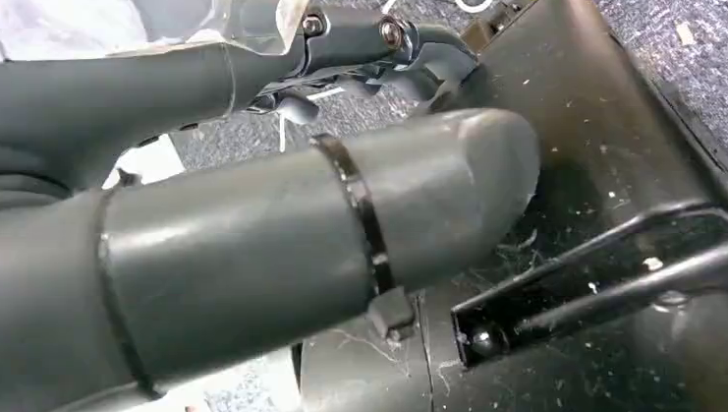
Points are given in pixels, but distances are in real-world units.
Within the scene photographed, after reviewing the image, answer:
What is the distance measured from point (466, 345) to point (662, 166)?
4.8 centimetres

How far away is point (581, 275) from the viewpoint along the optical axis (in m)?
0.076

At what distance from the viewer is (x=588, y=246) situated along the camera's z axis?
0.071 meters

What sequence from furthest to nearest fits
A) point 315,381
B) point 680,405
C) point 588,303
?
point 315,381 > point 588,303 > point 680,405

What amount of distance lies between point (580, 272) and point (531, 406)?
2.5 centimetres

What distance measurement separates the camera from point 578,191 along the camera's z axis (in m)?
0.076

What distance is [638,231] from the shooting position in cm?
6.7

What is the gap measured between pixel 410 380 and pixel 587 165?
2.22 inches

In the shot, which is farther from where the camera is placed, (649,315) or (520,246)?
(520,246)

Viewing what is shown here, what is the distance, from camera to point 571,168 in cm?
7.9

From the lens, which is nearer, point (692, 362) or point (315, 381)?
point (692, 362)

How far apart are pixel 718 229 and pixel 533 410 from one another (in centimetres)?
4.1

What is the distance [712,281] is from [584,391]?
27mm

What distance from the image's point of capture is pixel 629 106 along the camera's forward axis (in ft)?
0.255

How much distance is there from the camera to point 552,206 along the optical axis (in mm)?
79

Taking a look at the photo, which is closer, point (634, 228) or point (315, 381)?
point (634, 228)

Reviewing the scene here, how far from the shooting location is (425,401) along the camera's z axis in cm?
8.5

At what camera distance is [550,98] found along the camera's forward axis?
0.308 feet

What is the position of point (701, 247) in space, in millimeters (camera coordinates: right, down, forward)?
(54, 7, 66)

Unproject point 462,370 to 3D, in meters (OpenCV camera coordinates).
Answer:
(0.019, 0.032, 0.081)

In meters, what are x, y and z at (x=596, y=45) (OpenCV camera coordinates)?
(0.054, -0.037, 0.096)

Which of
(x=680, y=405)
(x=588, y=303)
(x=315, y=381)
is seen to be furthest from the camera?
(x=315, y=381)
